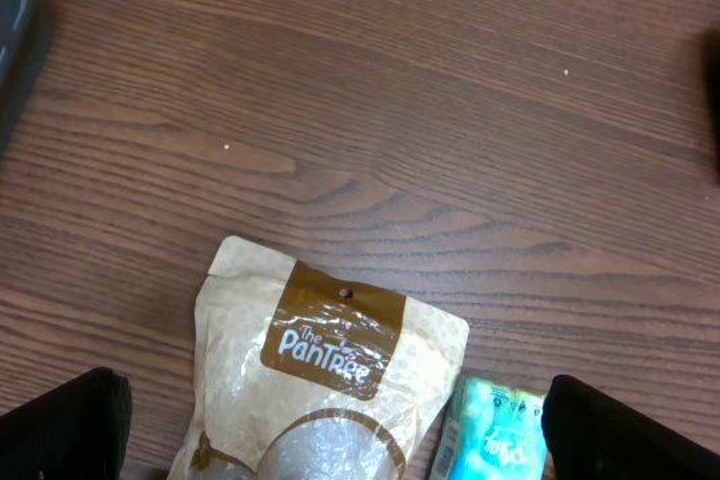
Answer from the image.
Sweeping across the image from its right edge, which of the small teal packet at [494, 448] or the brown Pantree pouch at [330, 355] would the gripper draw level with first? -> the small teal packet
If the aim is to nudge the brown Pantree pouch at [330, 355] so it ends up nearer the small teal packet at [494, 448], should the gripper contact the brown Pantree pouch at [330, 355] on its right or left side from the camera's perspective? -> left
